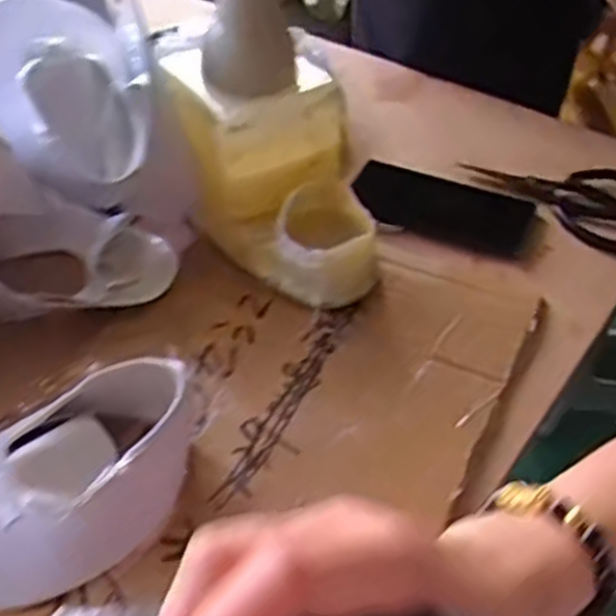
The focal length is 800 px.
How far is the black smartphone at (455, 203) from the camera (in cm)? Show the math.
Opposite edges: (353, 186), (531, 233)
Physical span across the view ≈ 15.5 cm
Span in the image = √((531 - 353)² + (233 - 186)²) = 184 px
Distance = focal length · physical span / span in the image = 800 · 15.5 / 184 = 67.4 cm
